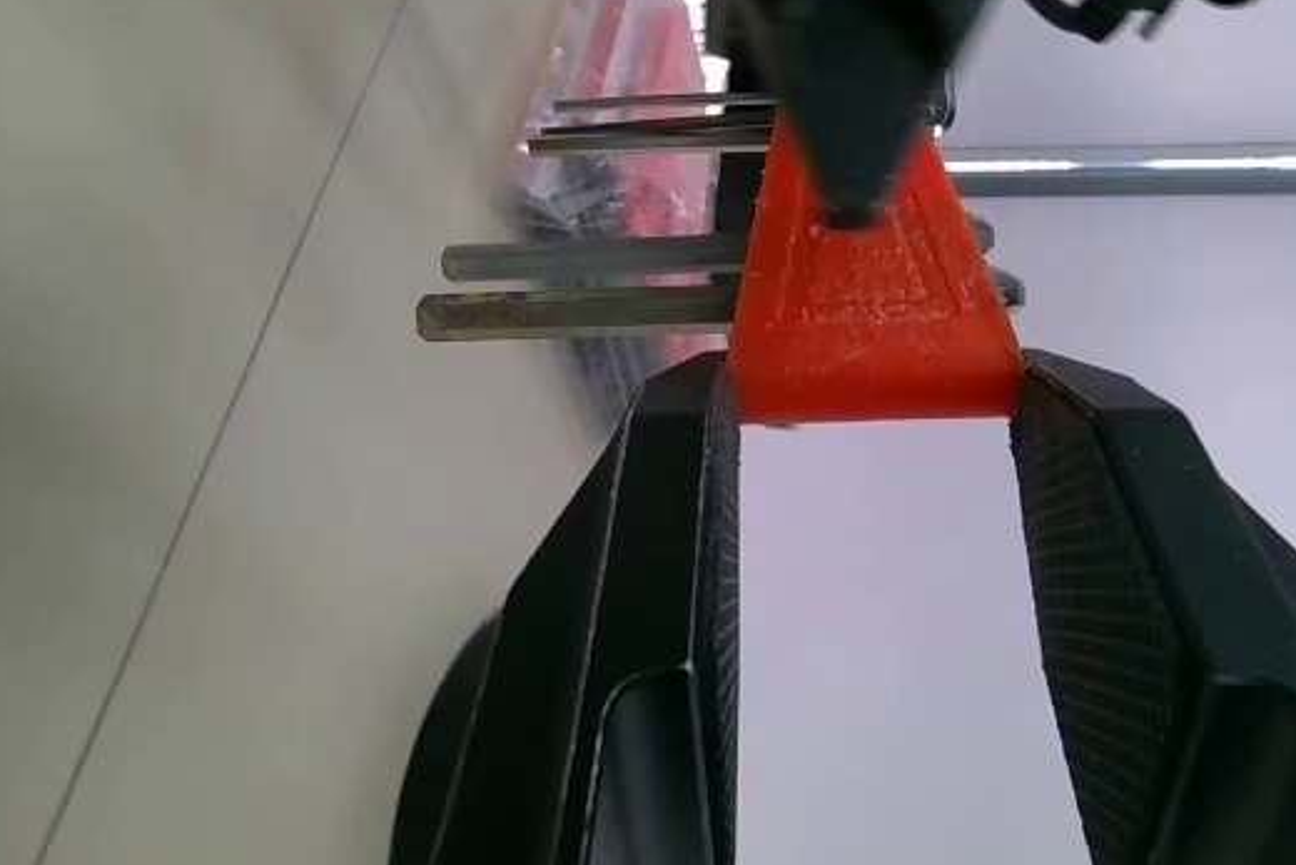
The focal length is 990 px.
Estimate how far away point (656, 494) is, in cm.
7.2
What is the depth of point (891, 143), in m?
0.099
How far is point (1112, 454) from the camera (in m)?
0.073
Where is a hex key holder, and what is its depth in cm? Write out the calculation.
Pixel: (873, 310)
Edge pixels: (745, 272), (987, 264)
Span in pixels = sqrt((987 - 745)^2 + (272 - 264)^2) = 242 px
Physical span ≈ 2.4 cm
Distance = focal length * physical span / span in pixels = 990 * 2.4 / 242 = 9.8 cm
